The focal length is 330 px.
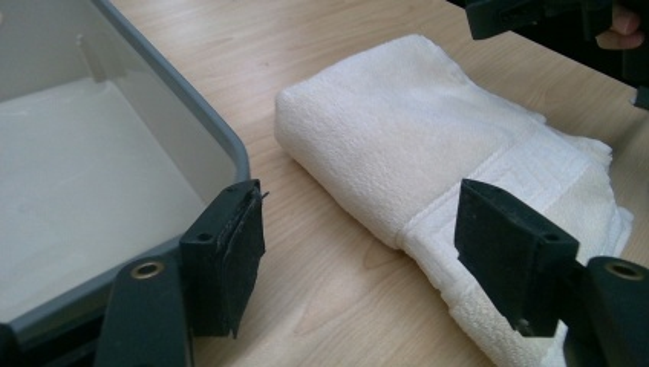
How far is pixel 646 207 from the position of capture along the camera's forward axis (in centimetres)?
25.3

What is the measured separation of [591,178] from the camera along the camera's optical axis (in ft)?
0.69

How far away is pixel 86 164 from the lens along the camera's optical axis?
229 millimetres

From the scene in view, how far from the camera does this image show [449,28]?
1.372 ft

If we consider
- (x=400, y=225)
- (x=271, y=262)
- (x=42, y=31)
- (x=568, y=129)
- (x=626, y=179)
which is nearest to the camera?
(x=400, y=225)

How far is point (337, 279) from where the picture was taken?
19.8cm

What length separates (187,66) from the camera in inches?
12.54

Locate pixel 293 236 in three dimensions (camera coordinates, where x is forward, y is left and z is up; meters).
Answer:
(0.213, 0.020, -0.034)

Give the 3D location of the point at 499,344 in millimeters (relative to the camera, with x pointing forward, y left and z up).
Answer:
(152, -81, -74)

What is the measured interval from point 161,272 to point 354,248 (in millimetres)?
158

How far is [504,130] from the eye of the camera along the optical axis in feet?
0.72

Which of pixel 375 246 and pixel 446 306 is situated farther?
pixel 375 246

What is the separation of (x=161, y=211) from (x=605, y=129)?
1.280ft

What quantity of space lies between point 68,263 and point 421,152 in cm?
21.2

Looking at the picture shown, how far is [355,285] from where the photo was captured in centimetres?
19.6

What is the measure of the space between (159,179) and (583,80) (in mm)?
436

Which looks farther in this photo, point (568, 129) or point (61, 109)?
point (568, 129)
